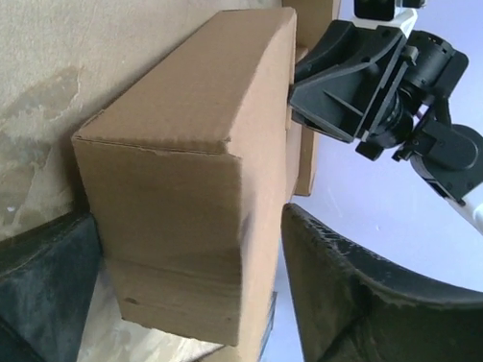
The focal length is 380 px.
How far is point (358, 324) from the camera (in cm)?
7.4
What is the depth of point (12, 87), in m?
0.109
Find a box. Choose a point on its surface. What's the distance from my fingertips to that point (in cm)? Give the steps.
Where the fingertips would meet: pixel (193, 212), depth ≈ 14.8 cm
Box: pixel (184, 162), depth ≈ 10.6 cm
Forward = object depth − fingertip depth = 10.6 − 14.8 = -4.2 cm
Right of the fingertips ≈ 0.0 cm
Down from the fingertips ≈ -2.1 cm
Straight-line distance = √(forward² + right² + down²) = √((-4.2)² + 0.0² + (-2.1)²) = 4.7 cm
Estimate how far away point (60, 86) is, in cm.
12.7
